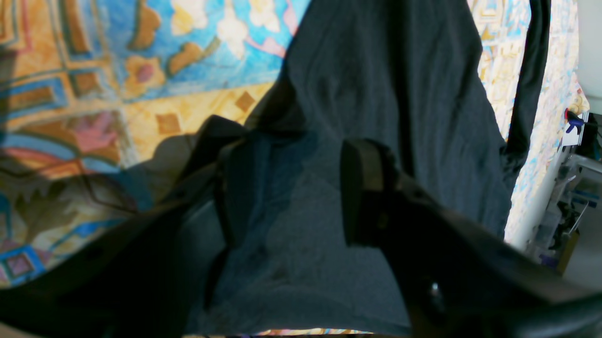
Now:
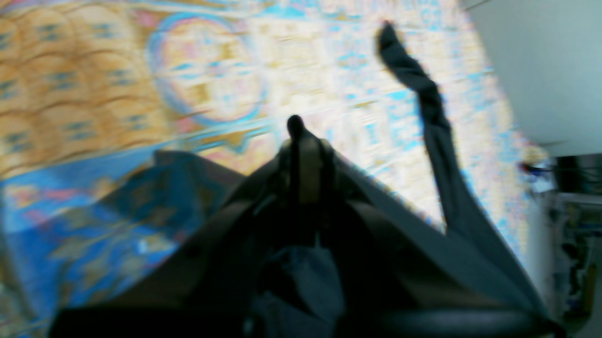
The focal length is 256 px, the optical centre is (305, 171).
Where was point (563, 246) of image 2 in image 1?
[559, 203]
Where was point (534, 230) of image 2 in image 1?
[546, 180]
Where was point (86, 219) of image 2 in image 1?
out of view
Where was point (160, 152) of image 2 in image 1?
out of view
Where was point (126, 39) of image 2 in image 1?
out of view
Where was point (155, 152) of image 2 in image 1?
out of view
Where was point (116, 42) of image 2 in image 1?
out of view
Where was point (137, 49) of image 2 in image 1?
out of view
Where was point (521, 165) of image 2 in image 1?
[565, 110]
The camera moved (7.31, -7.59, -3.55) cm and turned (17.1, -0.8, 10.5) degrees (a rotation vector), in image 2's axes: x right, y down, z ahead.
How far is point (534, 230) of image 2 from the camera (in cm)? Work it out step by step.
Same point in image 1: (546, 180)
Lens distortion: small
With the camera's turn undone = (546, 180) rotated by (-17.1, 0.8, -10.5) degrees = (565, 212)
Parallax in x = 565 - 534 = 31 px
Pixels from centre = 565 - 305 = 260 px
Depth = (focal length · move right - pixels from centre · move ahead) / parallax = (256 · 7.31 - 260 · (-3.55)) / 31 = (1871.36 - (-923)) / 31 = 2794.36 / 31 = 90.1 cm
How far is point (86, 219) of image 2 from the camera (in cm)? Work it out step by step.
Same point in image 1: out of view, so can't triangulate
Depth ≈ 14.2 cm
